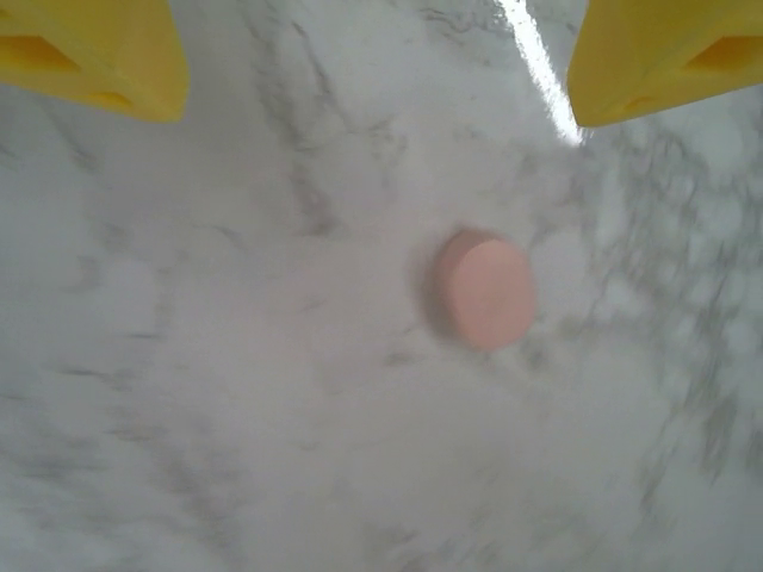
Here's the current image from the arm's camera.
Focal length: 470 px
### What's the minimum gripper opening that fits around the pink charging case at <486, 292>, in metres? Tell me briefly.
Maybe 0.048 m.

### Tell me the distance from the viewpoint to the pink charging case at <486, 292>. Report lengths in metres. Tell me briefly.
Close to 0.220 m.

